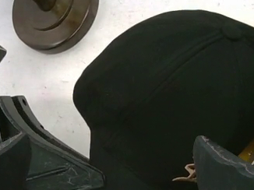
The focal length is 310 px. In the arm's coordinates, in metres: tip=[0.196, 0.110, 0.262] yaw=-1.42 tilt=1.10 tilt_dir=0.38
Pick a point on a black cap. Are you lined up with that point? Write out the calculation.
Black cap: pixel (179, 120)
Going straight down, the gripper lands at: (178, 150)
Error right in the image ≈ 0.004 m
Error up in the image ≈ 0.025 m
Image right, in the arm's axes = (cos(yaw), sin(yaw)) = (cos(-1.42), sin(-1.42)) = (0.150, -0.989)
Image up, in the arm's axes = (-sin(yaw), cos(yaw)) = (0.989, 0.150)
Move = error right · image right + error up · image up = 0.004 · (0.150, -0.989) + 0.025 · (0.989, 0.150) = (0.025, 0.000) m
Target = tip + move = (0.196, 0.110) + (0.025, 0.000) = (0.221, 0.110) m
Distance to move = √(0.025² + 0.000²) = 0.025 m
Lined up (within 0.02 m)? 0.025 ≥ 0.02, so no
